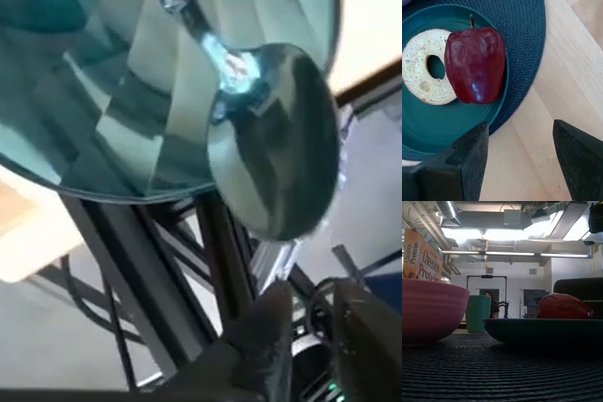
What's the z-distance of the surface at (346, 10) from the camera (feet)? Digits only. 0.9
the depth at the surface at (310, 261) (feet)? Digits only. 6.3
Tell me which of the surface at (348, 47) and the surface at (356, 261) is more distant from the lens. surface at (356, 261)
